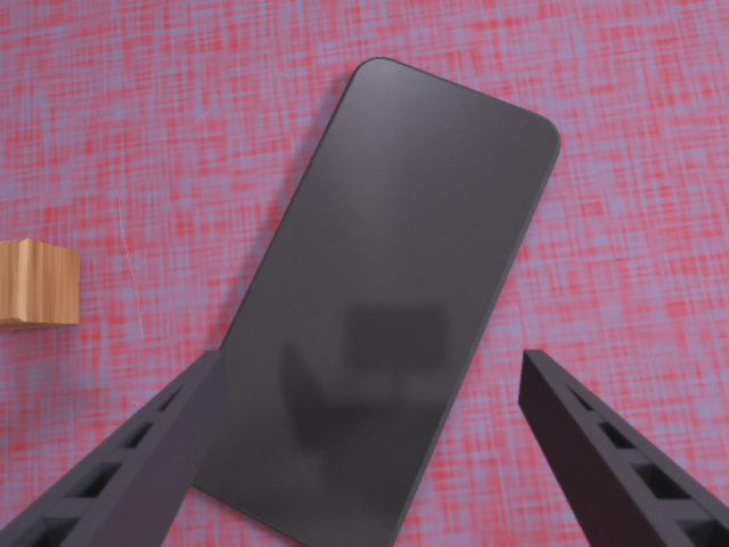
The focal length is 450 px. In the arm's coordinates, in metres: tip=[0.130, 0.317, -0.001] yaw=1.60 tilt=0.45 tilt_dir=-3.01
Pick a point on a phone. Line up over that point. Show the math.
Phone: at (374, 304)
Where the gripper would land: (378, 367)
Offset right in the picture: about -0.001 m
Offset up in the picture: about 0.020 m
Picture right, in the arm's axes = (cos(yaw), sin(yaw)) = (cos(1.60), sin(1.60)) = (-0.029, 1.000)
Picture up, in the arm's axes = (-sin(yaw), cos(yaw)) = (-1.000, -0.029)
Move = offset right * picture right + offset up * picture up = -0.001 * (-0.029, 1.000) + 0.020 * (-1.000, -0.029) = (-0.020, -0.002) m
Goal = tip + move = (0.130, 0.317) + (-0.020, -0.002) = (0.110, 0.315) m
Length of the move = sqrt((-0.020)^2 + (-0.002)^2) = 0.02010 m
Lined up before moving (within 0.02 m)? 0.02010 >= 0.02, so no
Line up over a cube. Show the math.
Cube: at (38, 285)
Where the gripper would land: (378, 367)
Offset right in the picture: about -0.105 m
Offset up in the picture: about 0.026 m
Picture right, in the arm's axes = (cos(yaw), sin(yaw)) = (cos(1.60), sin(1.60)) = (-0.029, 1.000)
Picture up, in the arm's axes = (-sin(yaw), cos(yaw)) = (-1.000, -0.029)
Move = offset right * picture right + offset up * picture up = -0.105 * (-0.029, 1.000) + 0.026 * (-1.000, -0.029) = (-0.023, -0.106) m
Goal = tip + move = (0.130, 0.317) + (-0.023, -0.106) = (0.107, 0.211) m
Length of the move = sqrt((-0.023)^2 + (-0.106)^2) = 0.108 m
Lined up before moving (within 0.02 m)? 0.108 >= 0.02, so no
